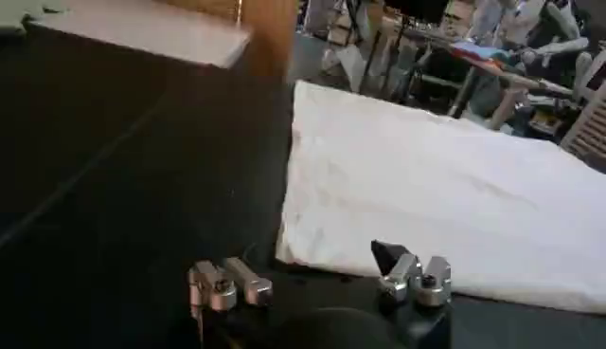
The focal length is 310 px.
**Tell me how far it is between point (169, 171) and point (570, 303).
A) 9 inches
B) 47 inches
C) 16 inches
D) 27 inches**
C

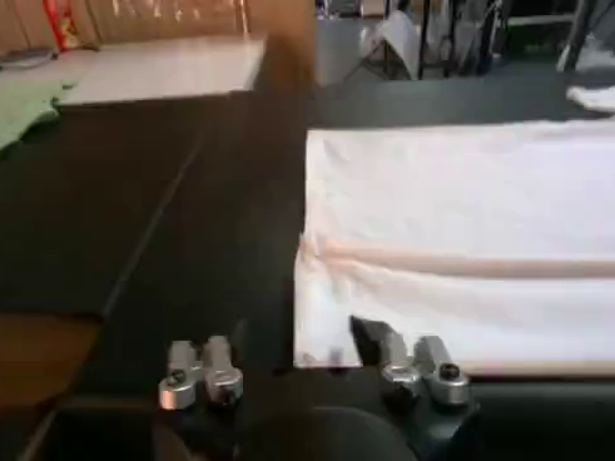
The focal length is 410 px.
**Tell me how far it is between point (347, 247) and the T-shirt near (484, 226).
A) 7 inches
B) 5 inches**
B

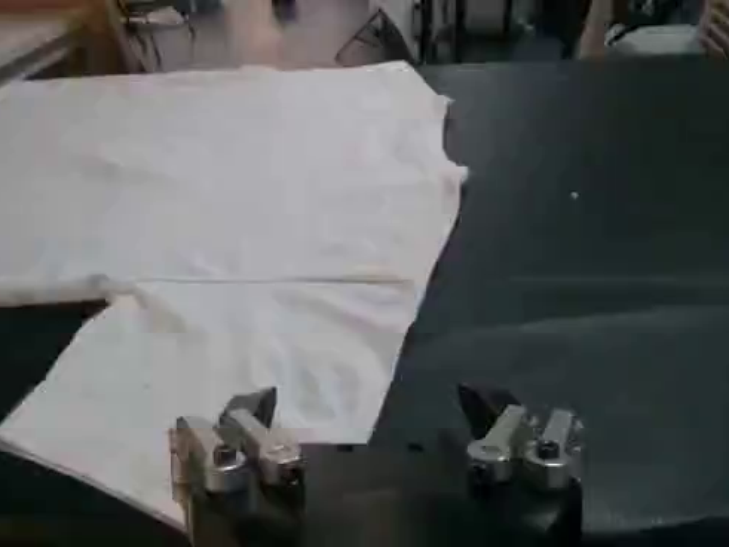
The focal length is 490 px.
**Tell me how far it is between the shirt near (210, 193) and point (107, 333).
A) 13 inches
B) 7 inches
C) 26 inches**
B

